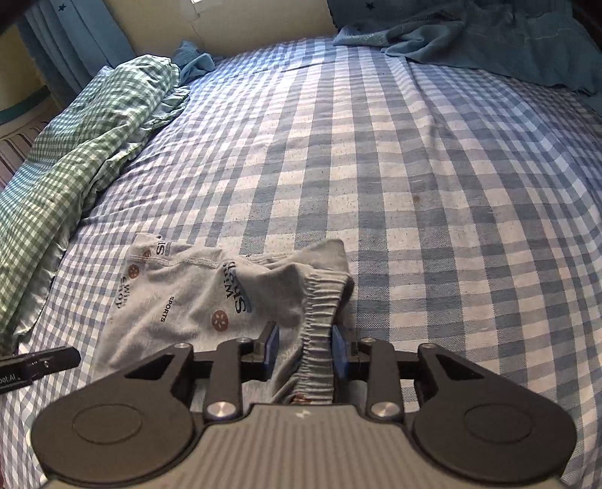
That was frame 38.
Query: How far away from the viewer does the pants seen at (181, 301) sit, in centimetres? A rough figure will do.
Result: 24 cm.
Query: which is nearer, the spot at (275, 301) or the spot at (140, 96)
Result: The spot at (275, 301).
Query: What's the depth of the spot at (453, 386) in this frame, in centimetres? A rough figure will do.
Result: 6 cm.
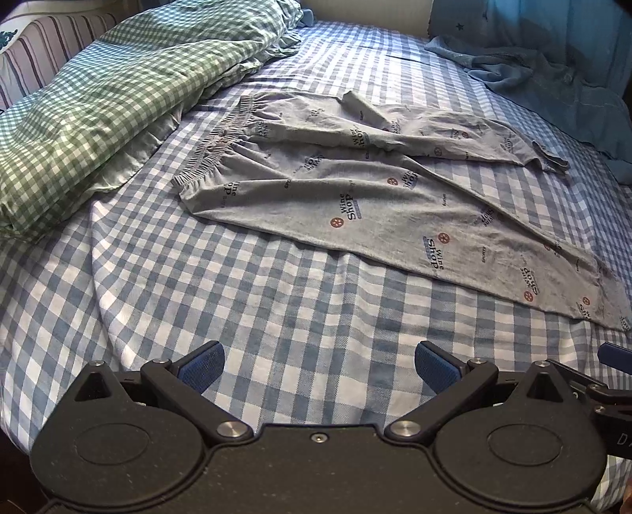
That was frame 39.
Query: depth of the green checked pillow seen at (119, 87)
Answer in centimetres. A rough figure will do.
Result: 37 cm.
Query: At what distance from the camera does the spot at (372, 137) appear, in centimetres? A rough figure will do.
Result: 43 cm.
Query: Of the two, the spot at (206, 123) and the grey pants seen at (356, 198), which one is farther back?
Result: The spot at (206, 123).
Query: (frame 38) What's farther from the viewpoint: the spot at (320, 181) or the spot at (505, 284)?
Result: The spot at (320, 181).
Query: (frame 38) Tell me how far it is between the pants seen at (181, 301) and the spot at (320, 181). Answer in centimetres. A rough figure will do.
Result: 21 cm.
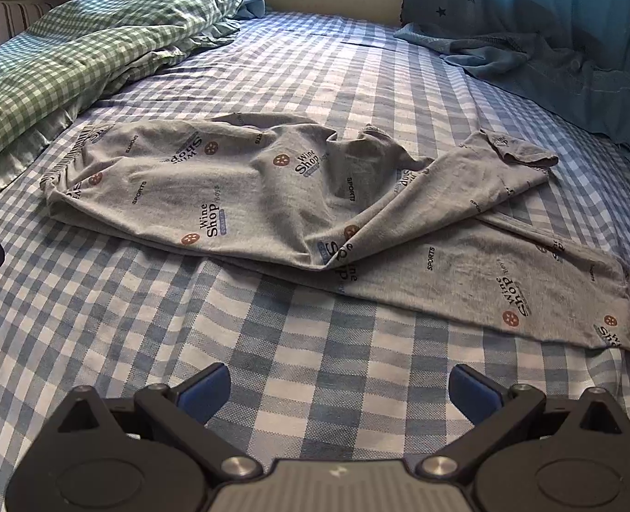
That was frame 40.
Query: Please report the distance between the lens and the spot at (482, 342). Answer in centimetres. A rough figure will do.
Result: 25 cm.
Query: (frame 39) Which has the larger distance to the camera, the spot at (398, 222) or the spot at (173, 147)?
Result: The spot at (173, 147).
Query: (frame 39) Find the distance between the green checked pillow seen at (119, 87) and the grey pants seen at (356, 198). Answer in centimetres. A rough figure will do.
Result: 49 cm.
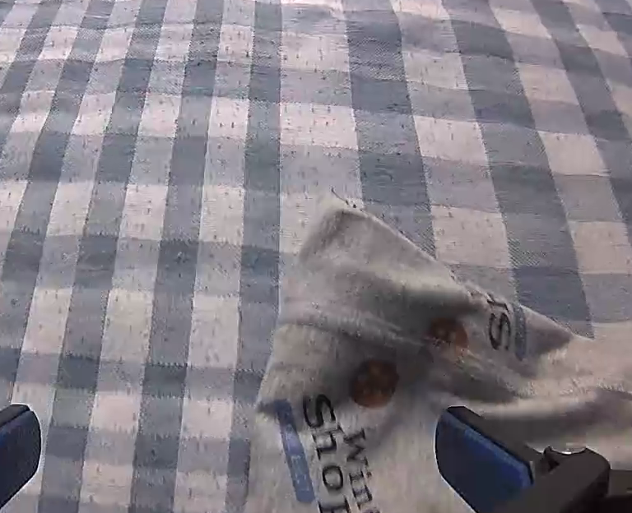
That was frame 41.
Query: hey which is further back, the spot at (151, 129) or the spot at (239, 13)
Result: The spot at (239, 13).
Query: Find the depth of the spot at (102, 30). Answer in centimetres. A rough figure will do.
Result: 29 cm.
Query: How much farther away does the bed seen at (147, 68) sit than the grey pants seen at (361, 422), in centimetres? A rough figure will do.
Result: 10 cm.
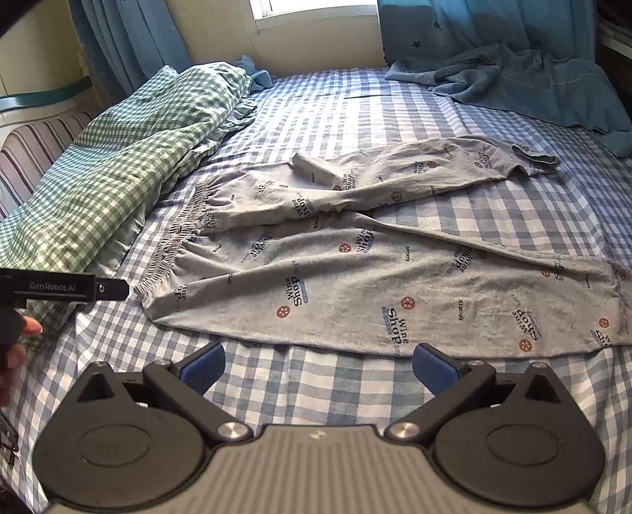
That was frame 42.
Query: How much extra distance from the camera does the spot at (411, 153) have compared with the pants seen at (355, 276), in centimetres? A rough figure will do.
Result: 16 cm.
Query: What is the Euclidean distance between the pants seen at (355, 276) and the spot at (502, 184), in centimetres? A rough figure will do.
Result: 35 cm.
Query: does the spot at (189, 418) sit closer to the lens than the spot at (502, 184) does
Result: Yes.
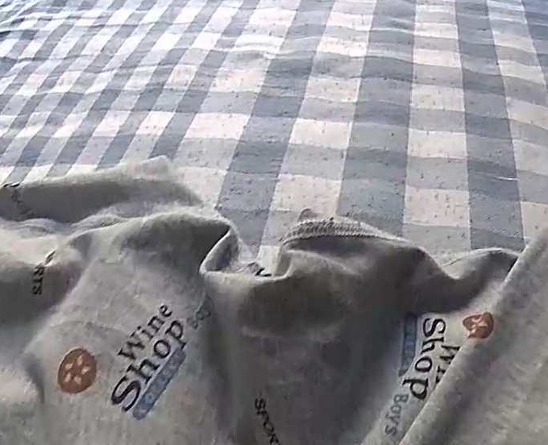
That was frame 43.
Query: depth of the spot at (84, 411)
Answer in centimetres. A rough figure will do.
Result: 20 cm.
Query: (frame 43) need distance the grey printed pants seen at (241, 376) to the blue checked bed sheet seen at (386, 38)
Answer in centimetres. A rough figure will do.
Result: 31 cm.
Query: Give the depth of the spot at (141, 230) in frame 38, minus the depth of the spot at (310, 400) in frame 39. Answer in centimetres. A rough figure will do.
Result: 10 cm.
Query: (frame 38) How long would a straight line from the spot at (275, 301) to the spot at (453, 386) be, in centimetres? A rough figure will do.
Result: 14 cm.
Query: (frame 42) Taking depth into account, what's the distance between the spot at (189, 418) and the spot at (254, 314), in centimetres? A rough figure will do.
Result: 30 cm.
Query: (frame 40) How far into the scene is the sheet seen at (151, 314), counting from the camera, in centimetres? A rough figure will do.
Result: 24 cm.
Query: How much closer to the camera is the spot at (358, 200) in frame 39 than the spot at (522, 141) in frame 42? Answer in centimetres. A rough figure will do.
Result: 13 cm.
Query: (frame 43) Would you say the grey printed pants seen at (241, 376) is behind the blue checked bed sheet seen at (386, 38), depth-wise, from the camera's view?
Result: No.
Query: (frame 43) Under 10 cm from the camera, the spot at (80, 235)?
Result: No.
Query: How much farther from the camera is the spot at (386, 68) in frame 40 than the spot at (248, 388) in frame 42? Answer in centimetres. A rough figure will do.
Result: 34 cm.
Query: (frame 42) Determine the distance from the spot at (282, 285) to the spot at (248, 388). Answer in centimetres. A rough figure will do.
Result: 14 cm.
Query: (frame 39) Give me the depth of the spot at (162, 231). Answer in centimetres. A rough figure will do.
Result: 36 cm.
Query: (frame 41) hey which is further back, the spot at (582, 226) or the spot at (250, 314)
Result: The spot at (582, 226).
